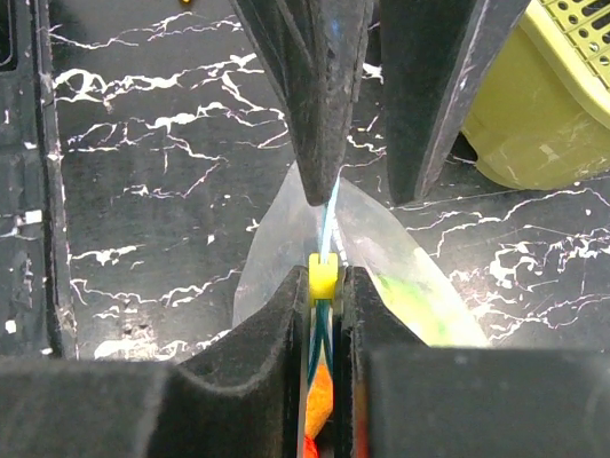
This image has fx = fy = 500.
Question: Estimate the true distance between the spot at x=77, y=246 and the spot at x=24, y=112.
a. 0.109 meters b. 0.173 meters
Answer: a

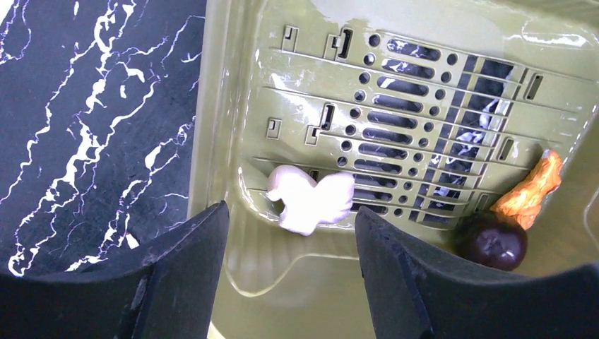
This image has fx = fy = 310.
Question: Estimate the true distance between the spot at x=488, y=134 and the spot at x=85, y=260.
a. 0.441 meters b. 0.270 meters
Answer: a

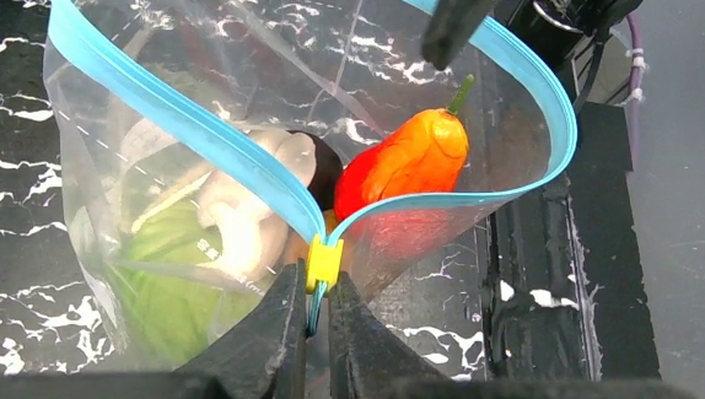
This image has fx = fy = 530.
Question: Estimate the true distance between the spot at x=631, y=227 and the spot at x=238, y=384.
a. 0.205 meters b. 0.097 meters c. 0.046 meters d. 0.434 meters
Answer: d

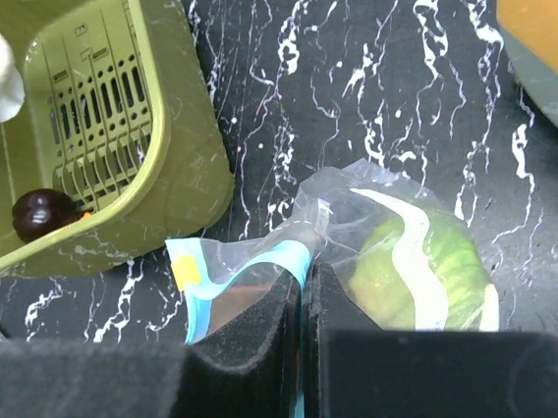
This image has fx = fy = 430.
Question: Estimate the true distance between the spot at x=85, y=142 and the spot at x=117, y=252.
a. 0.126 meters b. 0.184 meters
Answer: b

